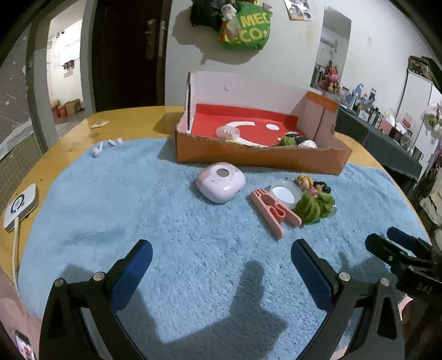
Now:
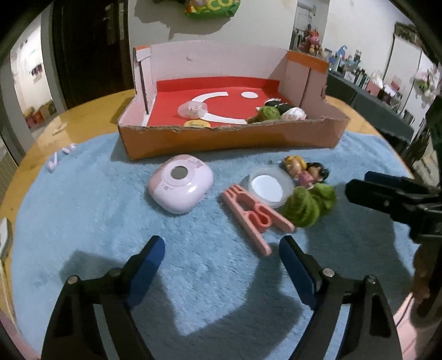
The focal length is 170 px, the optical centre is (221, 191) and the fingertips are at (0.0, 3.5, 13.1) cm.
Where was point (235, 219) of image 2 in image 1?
[259, 212]
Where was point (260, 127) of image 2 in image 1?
[281, 150]
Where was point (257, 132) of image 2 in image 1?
[278, 154]
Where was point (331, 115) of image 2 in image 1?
[336, 146]
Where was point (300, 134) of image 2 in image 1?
[310, 160]
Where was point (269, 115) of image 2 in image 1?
[288, 144]
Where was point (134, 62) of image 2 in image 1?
[186, 84]
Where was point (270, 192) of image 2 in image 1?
[285, 198]
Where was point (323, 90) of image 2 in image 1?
[333, 127]
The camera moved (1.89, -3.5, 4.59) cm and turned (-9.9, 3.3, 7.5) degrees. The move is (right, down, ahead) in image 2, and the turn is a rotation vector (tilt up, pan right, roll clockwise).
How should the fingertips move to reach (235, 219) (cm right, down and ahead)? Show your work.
Same point in image 1: (259, 212)
Lens distortion: small
Corrected for the turn = (259, 212) rotated by (9.9, -3.3, -7.5) degrees = (249, 178)
Shift in y = 178 − 219 = -41 px
Pixels from centre = 178 − 191 = -13 px
Depth = (focal length × move down − pixels from centre × move ahead) ÷ shift = (170 × (-3.5) − (-13) × 4.59) ÷ (-41) = (-595 − (-59.67)) ÷ (-41) = -535.33 ÷ (-41) = 13.1 cm
Right of the camera = (x − centre x) × depth ÷ focal length = (235 − 221) × 13.1 ÷ 170 = 1.1 cm
Down from the camera = (y − centre y) × depth ÷ focal length = (219 − 191) × 13.1 ÷ 170 = 2.2 cm
Offset = (right, down, depth) − fingertips = (1.1, 2.2, 13.1) − (0.0, 3.5, 13.1) = (1.1, -1.3, 0.0) cm
If I closed now, would that point be between the fingertips? maybe
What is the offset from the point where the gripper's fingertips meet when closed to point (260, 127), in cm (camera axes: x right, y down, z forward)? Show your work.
Same point in image 1: (281, 150)
Lens distortion: small
Corrected for the turn = (281, 150) rotated by (9.9, -3.3, -7.5) degrees = (266, 111)
Shift in y = 111 − 127 = -16 px
Pixels from centre = 111 − 191 = -80 px
Depth = (focal length × move down − pixels from centre × move ahead) ÷ shift = (170 × (-3.5) − (-80) × 4.59) ÷ (-16) = (-595 − (-367.2)) ÷ (-16) = -227.8 ÷ (-16) = 14.2 cm
Right of the camera ≈ 3.5 cm
Down from the camera ≈ -5.7 cm
Offset = (right, down, depth) − fingertips = (3.5, -5.7, 14.2) − (0.0, 3.5, 13.1) = (3.5, -9.2, 1.1) cm
If I closed now, would that point be between the fingertips? no
